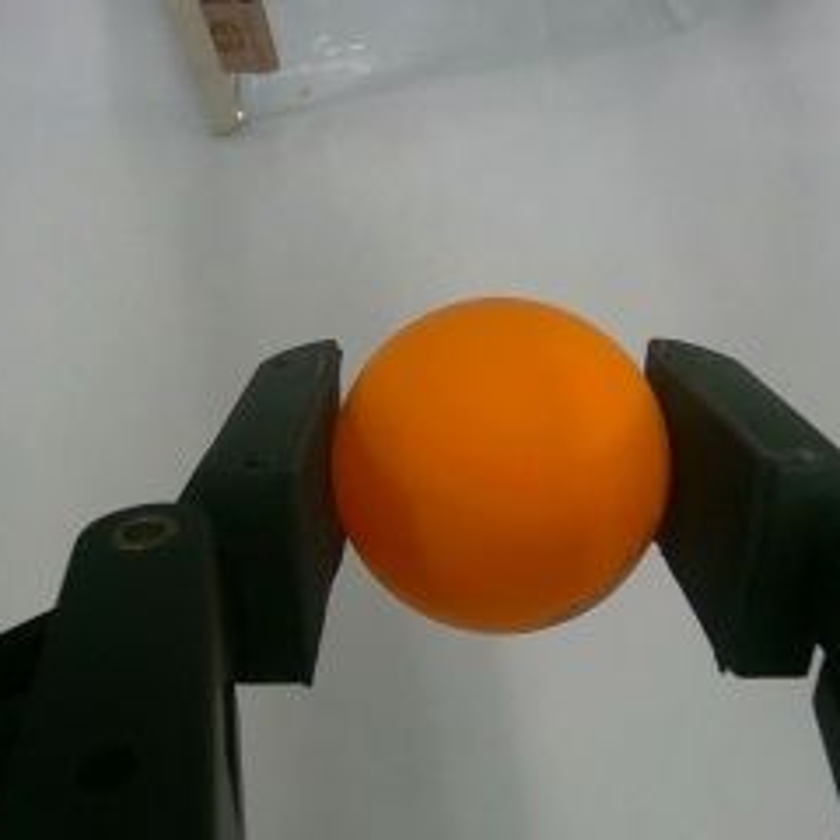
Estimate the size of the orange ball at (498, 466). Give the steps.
True span ≈ 4.2 cm
Edges: (383, 582), (618, 347)
Apparent span = sqrt((618 - 383)^2 + (582 - 347)^2) = 332 px
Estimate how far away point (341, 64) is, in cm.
26.6
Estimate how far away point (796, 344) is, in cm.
24.3
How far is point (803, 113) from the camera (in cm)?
25.2
